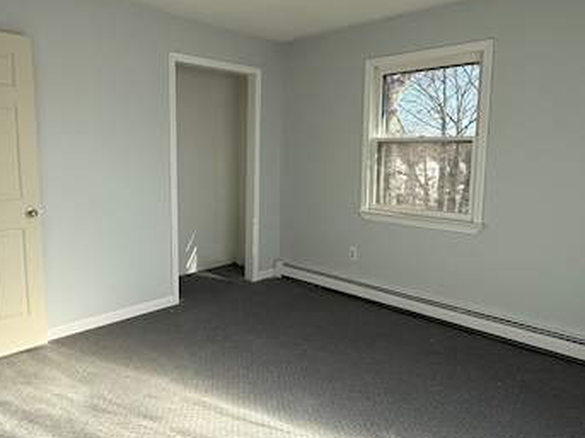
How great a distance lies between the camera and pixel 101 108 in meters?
3.11

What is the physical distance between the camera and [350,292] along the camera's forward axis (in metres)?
4.13

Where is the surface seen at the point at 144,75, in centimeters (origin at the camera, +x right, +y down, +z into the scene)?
(-113, -109, 332)

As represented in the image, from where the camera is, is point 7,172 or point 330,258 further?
point 330,258

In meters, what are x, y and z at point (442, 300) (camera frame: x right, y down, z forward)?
(1.15, 0.62, 3.61)

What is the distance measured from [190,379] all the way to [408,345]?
58.4 inches

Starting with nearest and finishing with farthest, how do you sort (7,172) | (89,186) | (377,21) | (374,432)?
(374,432) < (7,172) < (89,186) < (377,21)

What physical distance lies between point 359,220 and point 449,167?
0.90 m

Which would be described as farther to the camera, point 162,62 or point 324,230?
point 324,230

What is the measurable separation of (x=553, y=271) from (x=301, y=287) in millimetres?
2124

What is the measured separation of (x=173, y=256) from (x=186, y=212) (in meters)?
1.04

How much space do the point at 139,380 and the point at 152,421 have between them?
16.4 inches

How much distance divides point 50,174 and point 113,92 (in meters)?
0.74

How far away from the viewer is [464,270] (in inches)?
136

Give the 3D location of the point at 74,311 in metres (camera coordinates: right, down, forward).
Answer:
(-1.56, 0.65, 3.15)

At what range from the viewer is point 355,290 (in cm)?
408

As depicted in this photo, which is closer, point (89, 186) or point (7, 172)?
point (7, 172)

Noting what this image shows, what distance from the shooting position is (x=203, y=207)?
4837 mm

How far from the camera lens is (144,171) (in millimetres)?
3430

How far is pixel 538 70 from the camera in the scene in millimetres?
2977

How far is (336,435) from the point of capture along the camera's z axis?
217cm

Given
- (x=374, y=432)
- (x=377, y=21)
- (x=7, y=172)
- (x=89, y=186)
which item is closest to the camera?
(x=374, y=432)

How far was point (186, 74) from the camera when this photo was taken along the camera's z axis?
4.49 m
